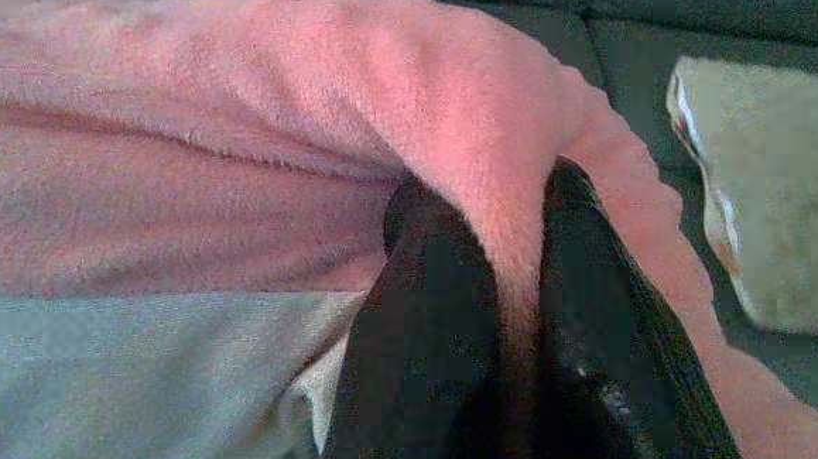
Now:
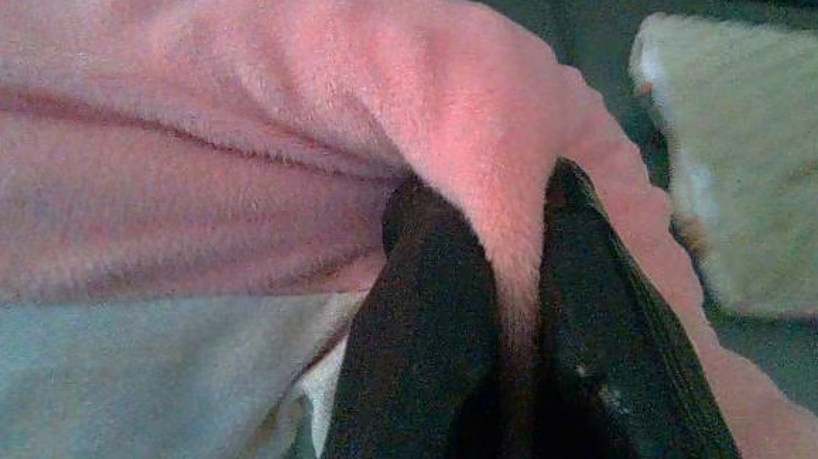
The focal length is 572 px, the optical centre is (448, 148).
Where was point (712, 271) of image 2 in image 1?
[741, 290]
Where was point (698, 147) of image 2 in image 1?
[729, 179]
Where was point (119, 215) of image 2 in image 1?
moved
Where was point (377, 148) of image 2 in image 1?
moved
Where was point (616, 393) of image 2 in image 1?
on the gripper
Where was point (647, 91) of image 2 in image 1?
[683, 126]
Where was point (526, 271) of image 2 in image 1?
moved
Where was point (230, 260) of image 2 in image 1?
moved
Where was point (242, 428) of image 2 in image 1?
moved
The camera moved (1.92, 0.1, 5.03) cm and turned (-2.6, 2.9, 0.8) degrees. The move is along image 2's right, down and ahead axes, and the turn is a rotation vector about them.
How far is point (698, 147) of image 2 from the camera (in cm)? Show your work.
In image 1: (729, 179)
Lens distortion: small
With the camera's turn undone = (729, 179) rotated by (2.6, -2.9, -0.8) degrees = (694, 149)
Shift in x = 694 - 698 = -4 px, too small to triangulate
Depth ≈ 34.0 cm
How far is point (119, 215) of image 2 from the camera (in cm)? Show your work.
In image 1: it moved, so can't triangulate
Depth ≈ 8.3 cm
